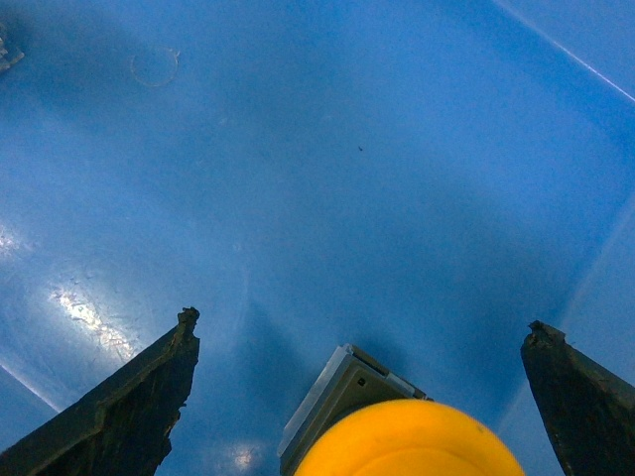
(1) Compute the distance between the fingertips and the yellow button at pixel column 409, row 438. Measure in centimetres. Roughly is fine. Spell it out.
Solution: four centimetres
